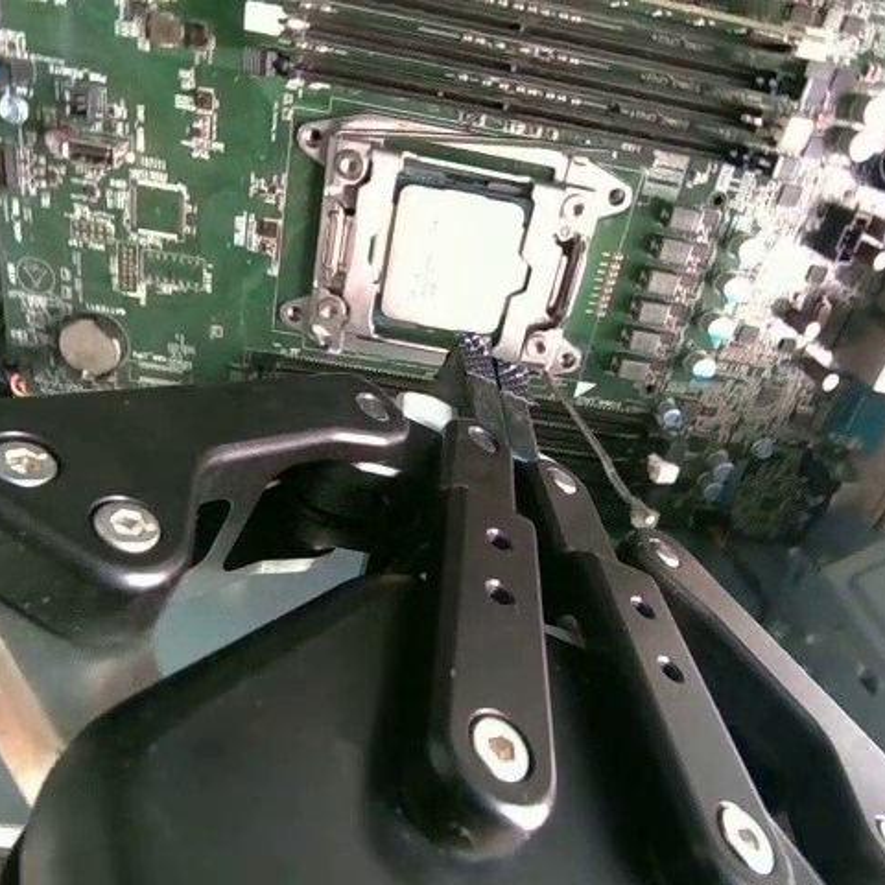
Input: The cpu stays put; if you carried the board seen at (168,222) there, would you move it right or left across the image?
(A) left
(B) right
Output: (B)
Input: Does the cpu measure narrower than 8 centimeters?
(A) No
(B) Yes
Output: (B)
